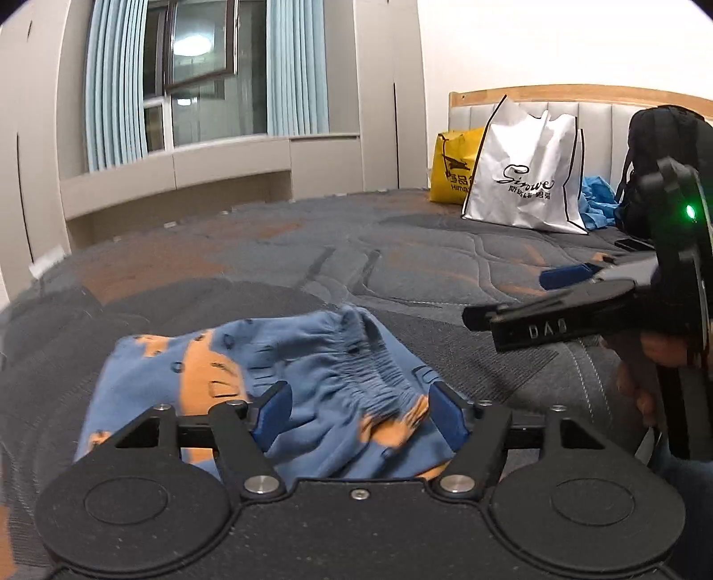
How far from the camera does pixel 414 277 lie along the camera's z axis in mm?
451

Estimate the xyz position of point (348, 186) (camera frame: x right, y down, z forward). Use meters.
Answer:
(-0.094, -0.774, 2.050)

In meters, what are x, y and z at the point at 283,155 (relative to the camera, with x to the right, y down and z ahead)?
(-0.466, -0.887, 1.773)

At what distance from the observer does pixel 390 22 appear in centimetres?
169.8

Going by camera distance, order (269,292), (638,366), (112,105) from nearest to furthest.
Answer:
(638,366), (269,292), (112,105)

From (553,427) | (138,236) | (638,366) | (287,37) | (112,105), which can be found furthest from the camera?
(287,37)

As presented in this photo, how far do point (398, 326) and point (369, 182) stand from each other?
1.990 m

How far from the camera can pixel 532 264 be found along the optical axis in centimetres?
50.2

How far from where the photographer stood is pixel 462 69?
1649mm

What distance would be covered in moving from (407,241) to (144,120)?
2.108 m

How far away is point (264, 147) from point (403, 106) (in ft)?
3.348

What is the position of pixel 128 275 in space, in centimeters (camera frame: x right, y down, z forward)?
(-47.6, -6.5, 55.5)

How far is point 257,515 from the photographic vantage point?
0.049 m

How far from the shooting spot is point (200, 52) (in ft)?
5.680

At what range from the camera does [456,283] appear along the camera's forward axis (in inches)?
16.72

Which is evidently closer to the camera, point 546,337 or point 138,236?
point 546,337

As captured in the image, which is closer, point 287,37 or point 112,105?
point 112,105

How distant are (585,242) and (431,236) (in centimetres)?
37.2

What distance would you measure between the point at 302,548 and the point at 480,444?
0.167 ft

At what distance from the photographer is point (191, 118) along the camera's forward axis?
1.985m

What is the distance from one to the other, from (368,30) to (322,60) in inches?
19.30

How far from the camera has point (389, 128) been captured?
2028mm

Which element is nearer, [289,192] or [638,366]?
[638,366]
